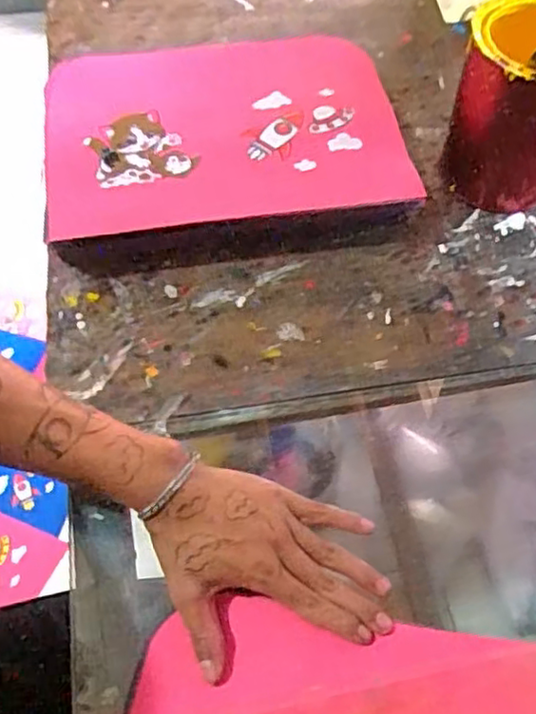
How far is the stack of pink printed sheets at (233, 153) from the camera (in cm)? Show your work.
Edge pixels: (44, 177), (406, 144)
Real span ≈ 33.2 cm
Span in pixels = √((406 − 44)² + (177 − 144)²) = 364 px
Focal length ≈ 650 px
Distance = focal length × real span ÷ span in pixels = 650 × 33.2 ÷ 364 = 59.3 cm
